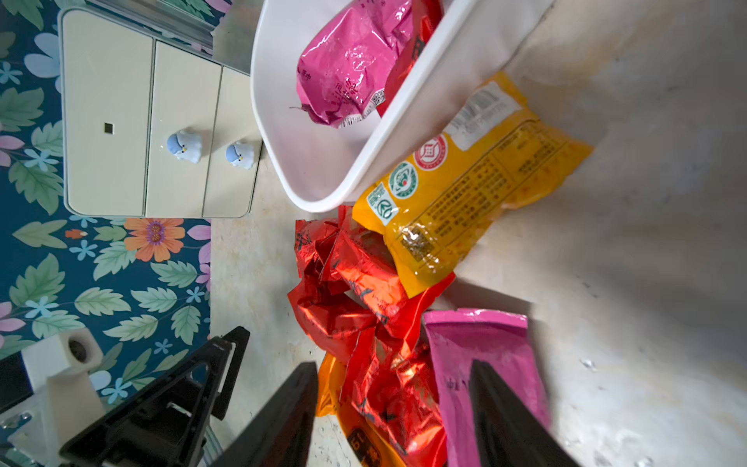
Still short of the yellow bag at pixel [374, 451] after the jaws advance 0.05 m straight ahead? no
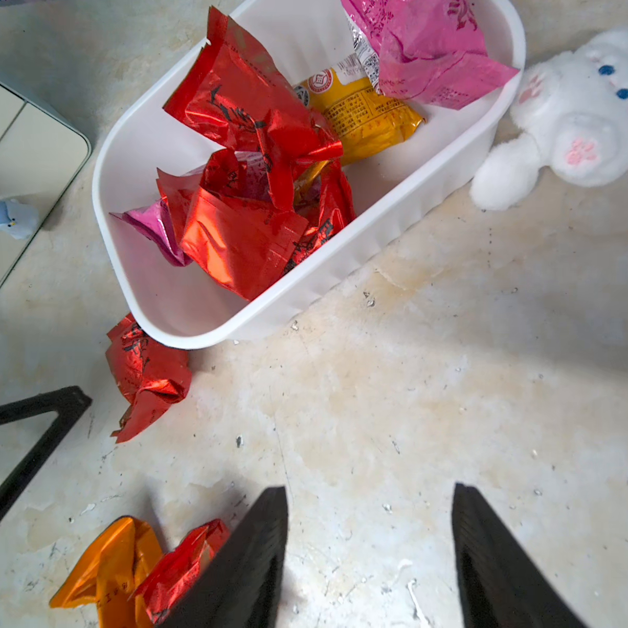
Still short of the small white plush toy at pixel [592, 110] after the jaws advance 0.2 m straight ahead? no
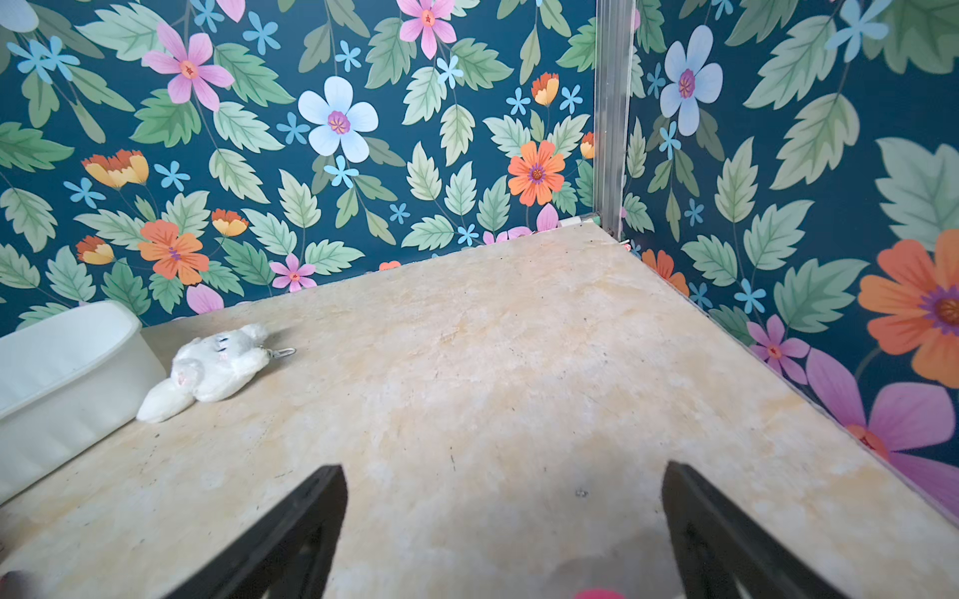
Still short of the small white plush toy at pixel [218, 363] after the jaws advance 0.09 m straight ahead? yes
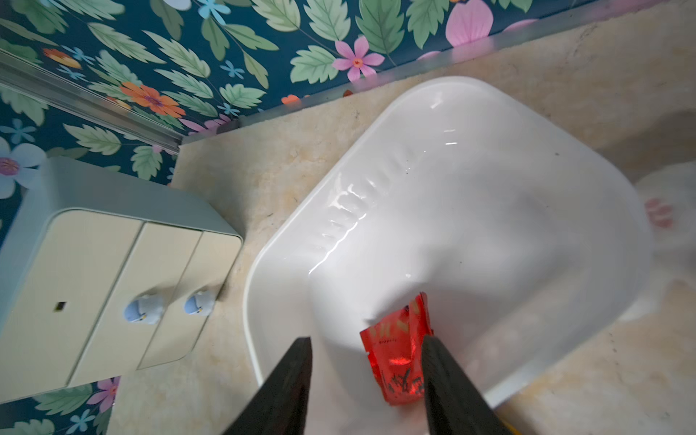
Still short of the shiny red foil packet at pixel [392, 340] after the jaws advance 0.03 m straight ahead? yes
